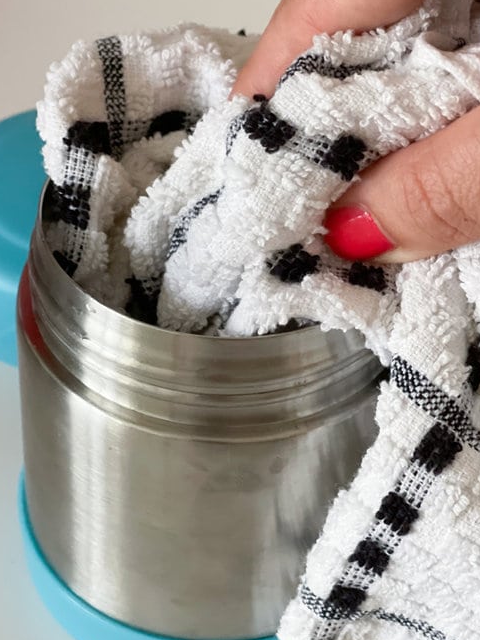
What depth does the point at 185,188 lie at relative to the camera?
28 centimetres

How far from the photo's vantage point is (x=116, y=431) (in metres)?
0.29

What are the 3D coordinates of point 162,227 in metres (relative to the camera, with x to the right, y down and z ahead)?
(-0.02, -0.02, 0.29)

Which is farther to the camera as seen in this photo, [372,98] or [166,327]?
[166,327]

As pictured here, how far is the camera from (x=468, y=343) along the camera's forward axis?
27cm

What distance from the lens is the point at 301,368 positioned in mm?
278

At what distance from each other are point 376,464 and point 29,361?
107 millimetres

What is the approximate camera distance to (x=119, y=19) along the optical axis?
62cm

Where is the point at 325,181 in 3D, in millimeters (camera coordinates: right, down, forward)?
(19, -31, 253)

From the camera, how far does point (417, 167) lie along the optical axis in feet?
0.83

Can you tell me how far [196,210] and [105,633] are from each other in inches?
5.7

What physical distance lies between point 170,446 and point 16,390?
0.18 meters

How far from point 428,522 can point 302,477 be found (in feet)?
0.13

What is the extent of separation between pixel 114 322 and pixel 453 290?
0.08m

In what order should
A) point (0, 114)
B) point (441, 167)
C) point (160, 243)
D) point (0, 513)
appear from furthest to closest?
point (0, 114), point (0, 513), point (160, 243), point (441, 167)

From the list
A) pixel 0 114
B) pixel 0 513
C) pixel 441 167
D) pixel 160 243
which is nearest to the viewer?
pixel 441 167

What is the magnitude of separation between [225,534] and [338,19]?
0.45 feet

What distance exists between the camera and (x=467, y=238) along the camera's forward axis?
257 millimetres

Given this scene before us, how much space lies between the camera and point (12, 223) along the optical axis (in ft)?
1.45

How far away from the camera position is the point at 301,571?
0.32m

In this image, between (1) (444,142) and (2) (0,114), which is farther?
(2) (0,114)

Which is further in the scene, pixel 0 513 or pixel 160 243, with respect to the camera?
pixel 0 513

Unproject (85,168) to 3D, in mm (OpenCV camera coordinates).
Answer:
(-40, -39, 291)
